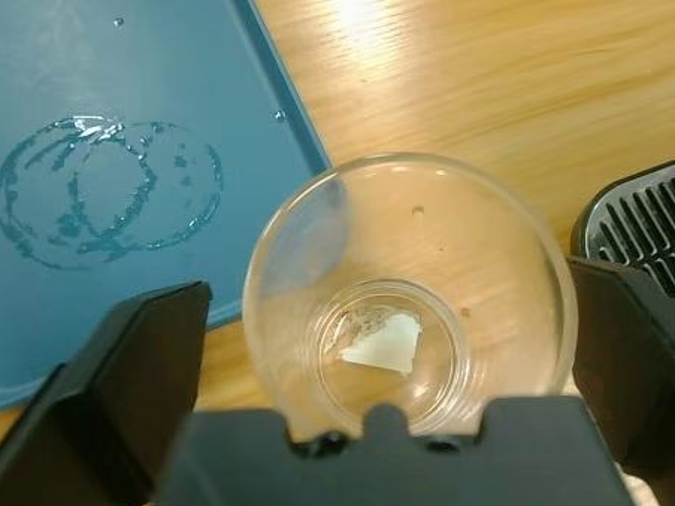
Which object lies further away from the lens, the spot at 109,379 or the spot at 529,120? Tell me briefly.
Farther: the spot at 529,120

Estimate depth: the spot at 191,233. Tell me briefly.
The depth is 187 millimeters.

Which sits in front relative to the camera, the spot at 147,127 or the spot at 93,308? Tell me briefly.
It looks like the spot at 93,308 is nearer.

